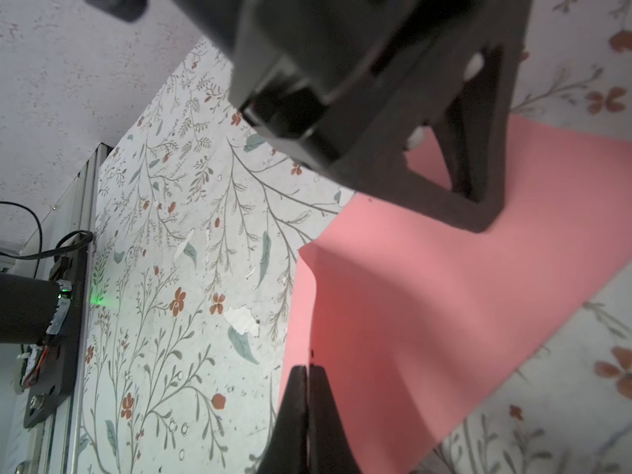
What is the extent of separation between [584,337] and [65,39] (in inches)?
23.98

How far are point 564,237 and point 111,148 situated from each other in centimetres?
63.4

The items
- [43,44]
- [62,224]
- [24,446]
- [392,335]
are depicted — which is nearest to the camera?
[392,335]

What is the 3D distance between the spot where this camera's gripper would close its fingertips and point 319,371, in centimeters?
1.0

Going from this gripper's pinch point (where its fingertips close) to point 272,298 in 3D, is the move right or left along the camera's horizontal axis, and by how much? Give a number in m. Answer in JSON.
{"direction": "left", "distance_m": 0.022}

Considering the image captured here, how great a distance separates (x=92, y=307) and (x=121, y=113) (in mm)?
348

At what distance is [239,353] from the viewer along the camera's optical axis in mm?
156

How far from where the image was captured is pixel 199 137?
0.275 metres

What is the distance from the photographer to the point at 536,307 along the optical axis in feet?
0.315

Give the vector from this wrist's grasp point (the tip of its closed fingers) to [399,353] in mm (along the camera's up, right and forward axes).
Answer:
(2, 38, 18)

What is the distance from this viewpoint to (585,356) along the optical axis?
8.7 cm

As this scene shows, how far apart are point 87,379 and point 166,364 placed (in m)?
0.114

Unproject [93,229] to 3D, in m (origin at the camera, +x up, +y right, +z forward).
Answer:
(0.010, -0.298, 0.346)

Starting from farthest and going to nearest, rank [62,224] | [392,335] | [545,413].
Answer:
[62,224], [392,335], [545,413]

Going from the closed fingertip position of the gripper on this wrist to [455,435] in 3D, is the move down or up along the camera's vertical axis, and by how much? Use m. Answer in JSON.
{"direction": "down", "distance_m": 0.017}

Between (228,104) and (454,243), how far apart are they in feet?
0.813

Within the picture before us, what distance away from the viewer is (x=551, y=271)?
97 mm

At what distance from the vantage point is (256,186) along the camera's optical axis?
0.654 ft

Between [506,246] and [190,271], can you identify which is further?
[190,271]

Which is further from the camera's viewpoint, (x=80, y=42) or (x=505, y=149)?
(x=80, y=42)

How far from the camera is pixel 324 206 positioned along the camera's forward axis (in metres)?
0.159

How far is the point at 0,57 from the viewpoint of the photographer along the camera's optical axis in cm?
35.2

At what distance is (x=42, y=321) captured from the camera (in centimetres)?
26.0

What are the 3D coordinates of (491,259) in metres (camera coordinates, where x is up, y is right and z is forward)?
(-0.008, 0.070, 0.107)

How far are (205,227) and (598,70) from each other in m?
0.238

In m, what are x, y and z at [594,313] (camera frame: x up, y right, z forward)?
(-0.023, 0.090, 0.089)
